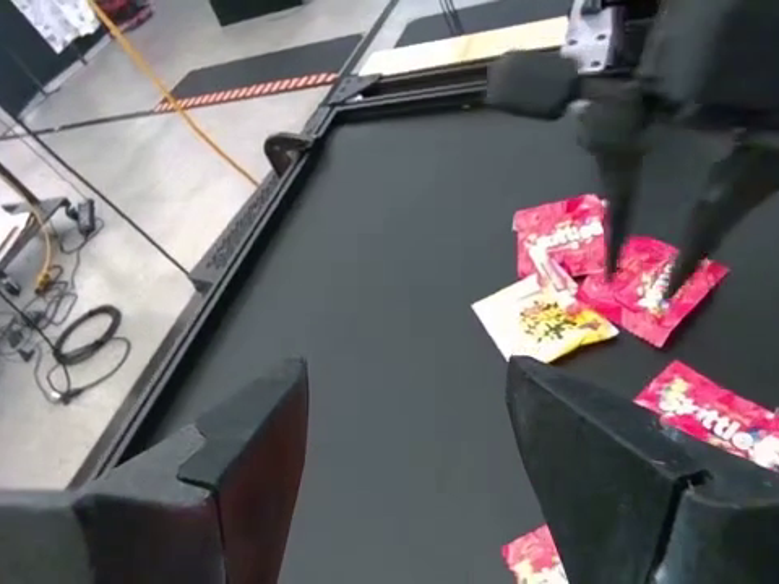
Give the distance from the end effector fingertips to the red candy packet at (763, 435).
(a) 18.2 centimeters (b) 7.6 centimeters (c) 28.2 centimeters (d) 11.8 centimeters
(c) 28.2 centimeters
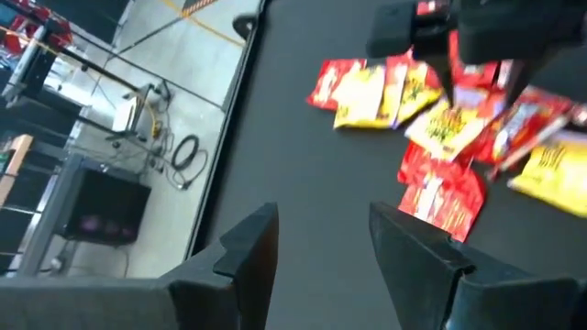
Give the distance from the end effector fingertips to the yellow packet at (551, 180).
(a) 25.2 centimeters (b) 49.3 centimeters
(a) 25.2 centimeters
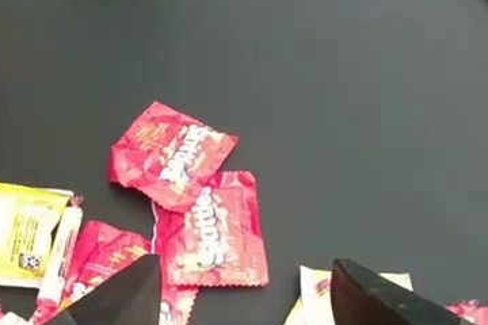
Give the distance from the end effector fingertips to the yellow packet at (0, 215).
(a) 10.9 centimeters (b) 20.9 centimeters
(b) 20.9 centimeters
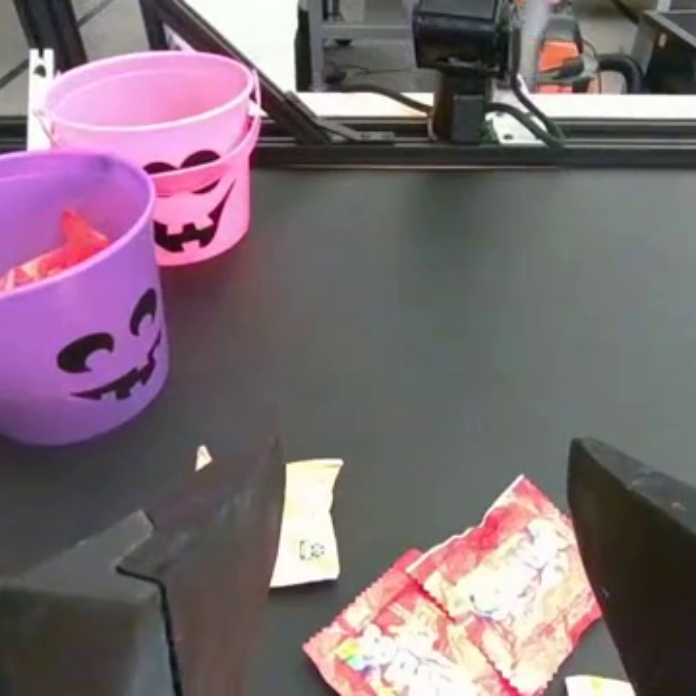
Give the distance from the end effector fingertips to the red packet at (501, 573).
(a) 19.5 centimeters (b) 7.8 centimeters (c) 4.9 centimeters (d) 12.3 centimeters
(a) 19.5 centimeters
